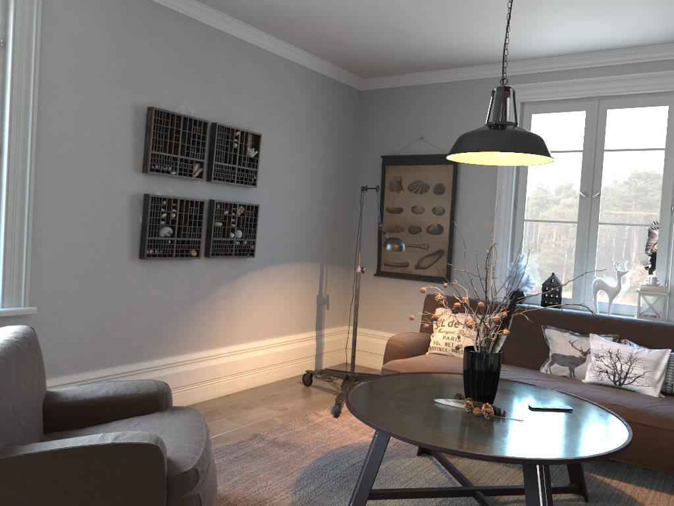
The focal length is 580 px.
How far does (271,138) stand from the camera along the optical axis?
4668 millimetres

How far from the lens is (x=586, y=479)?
10.4ft

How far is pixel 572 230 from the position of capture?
4.59 meters

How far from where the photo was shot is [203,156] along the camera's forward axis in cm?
403

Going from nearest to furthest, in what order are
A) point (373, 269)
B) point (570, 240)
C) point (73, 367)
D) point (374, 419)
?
1. point (374, 419)
2. point (73, 367)
3. point (570, 240)
4. point (373, 269)

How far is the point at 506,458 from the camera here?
2.14 meters

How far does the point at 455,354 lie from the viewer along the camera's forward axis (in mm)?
4181

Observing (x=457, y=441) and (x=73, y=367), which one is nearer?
(x=457, y=441)

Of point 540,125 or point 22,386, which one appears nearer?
point 22,386

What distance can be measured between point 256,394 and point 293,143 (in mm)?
2056

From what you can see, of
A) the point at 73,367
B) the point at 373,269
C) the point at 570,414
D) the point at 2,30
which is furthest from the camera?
the point at 373,269

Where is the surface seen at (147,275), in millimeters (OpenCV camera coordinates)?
(-1226, 172, 3782)

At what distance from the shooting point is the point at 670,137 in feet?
13.8

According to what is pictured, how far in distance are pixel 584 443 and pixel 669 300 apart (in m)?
2.31

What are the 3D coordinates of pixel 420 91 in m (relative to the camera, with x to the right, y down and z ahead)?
(0.76, -1.43, 5.31)

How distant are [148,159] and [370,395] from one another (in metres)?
2.02

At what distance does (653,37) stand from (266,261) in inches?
127

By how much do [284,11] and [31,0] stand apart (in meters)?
1.57

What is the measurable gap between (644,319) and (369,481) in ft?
8.39

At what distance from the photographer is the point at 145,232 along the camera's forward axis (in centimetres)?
368

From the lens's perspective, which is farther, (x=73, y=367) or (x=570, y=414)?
(x=73, y=367)

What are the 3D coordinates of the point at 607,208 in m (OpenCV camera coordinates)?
(2.06, -0.31, 4.45)

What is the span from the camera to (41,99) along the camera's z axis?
314 centimetres
